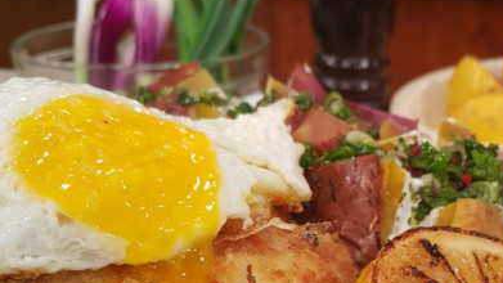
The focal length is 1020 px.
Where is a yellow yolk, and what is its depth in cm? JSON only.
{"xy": [122, 174], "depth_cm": 22.4}
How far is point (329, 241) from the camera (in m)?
0.251
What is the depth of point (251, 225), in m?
0.239
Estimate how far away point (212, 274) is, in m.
0.228
